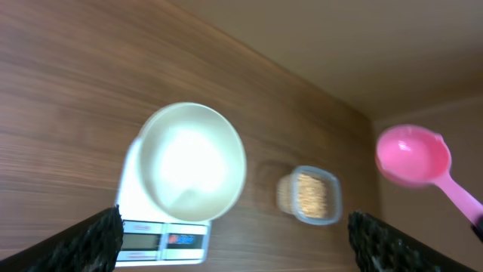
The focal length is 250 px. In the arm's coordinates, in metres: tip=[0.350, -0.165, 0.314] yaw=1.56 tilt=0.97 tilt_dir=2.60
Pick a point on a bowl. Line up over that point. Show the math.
Bowl: pixel (192, 159)
Where the gripper would land: (103, 219)
Error right in the image ≈ 0.109 m
Error up in the image ≈ 0.096 m
Image right, in the arm's axes = (cos(yaw), sin(yaw)) = (cos(1.56), sin(1.56)) = (0.011, 1.000)
Image up, in the arm's axes = (-sin(yaw), cos(yaw)) = (-1.000, 0.011)
Move = error right · image right + error up · image up = 0.109 · (0.011, 1.000) + 0.096 · (-1.000, 0.011) = (-0.095, 0.110) m
Target = tip + move = (0.350, -0.165) + (-0.095, 0.110) = (0.255, -0.055) m
Length of the move = √((-0.095)² + 0.110²) = 0.145 m
Lined up before moving (within 0.02 m)? 0.145 ≥ 0.02, so no
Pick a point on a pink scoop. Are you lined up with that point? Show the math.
Pink scoop: pixel (413, 156)
Where the gripper would land: (103, 219)
Error right in the image ≈ 0.279 m
Error up in the image ≈ 0.077 m
Image right, in the arm's axes = (cos(yaw), sin(yaw)) = (cos(1.56), sin(1.56)) = (0.011, 1.000)
Image up, in the arm's axes = (-sin(yaw), cos(yaw)) = (-1.000, 0.011)
Move = error right · image right + error up · image up = 0.279 · (0.011, 1.000) + 0.077 · (-1.000, 0.011) = (-0.074, 0.280) m
Target = tip + move = (0.350, -0.165) + (-0.074, 0.280) = (0.276, 0.115) m
Length of the move = √((-0.074)² + 0.280²) = 0.290 m
Lined up (within 0.02 m)? 0.290 ≥ 0.02, so no
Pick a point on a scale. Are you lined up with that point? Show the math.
Scale: pixel (164, 240)
Where the gripper would land: (103, 219)
Error right in the image ≈ 0.085 m
Error up in the image ≈ -0.028 m
Image right, in the arm's axes = (cos(yaw), sin(yaw)) = (cos(1.56), sin(1.56)) = (0.011, 1.000)
Image up, in the arm's axes = (-sin(yaw), cos(yaw)) = (-1.000, 0.011)
Move = error right · image right + error up · image up = 0.085 · (0.011, 1.000) + (-0.028) · (-1.000, 0.011) = (0.029, 0.085) m
Target = tip + move = (0.350, -0.165) + (0.029, 0.085) = (0.379, -0.080) m
Length of the move = √(0.029² + 0.085²) = 0.090 m
Lined up (within 0.02 m)? 0.090 ≥ 0.02, so no
